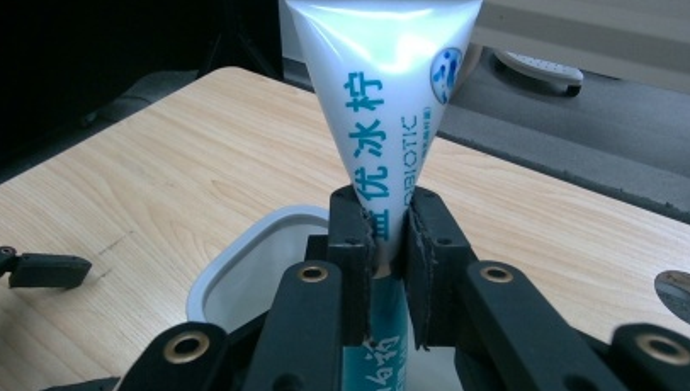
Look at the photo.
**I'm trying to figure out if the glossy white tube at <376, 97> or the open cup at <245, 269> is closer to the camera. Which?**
glossy white tube

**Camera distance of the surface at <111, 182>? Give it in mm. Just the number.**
340

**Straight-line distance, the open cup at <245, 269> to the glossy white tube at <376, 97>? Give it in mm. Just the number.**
119

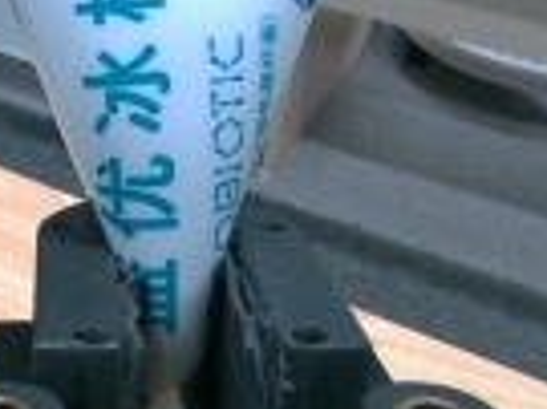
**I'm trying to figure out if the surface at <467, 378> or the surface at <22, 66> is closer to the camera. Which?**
surface at <467, 378>

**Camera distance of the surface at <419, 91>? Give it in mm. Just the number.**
1872

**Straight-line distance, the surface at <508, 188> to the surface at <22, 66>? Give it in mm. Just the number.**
880

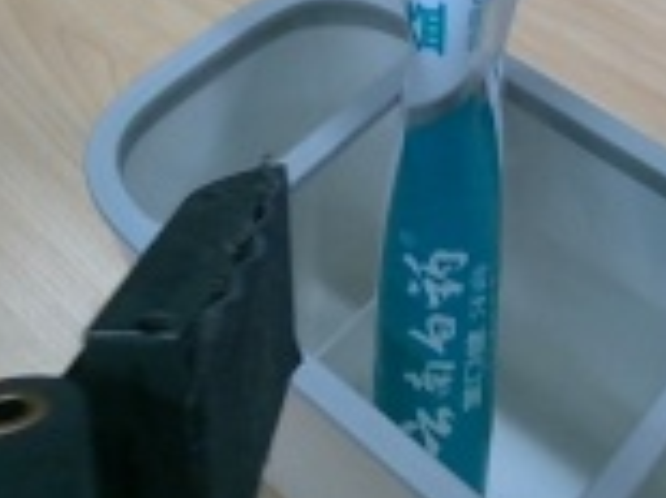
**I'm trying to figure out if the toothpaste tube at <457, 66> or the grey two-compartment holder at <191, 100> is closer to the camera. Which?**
toothpaste tube

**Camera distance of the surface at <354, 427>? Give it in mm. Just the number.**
143

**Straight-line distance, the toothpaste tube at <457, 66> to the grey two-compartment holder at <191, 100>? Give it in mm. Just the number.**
68

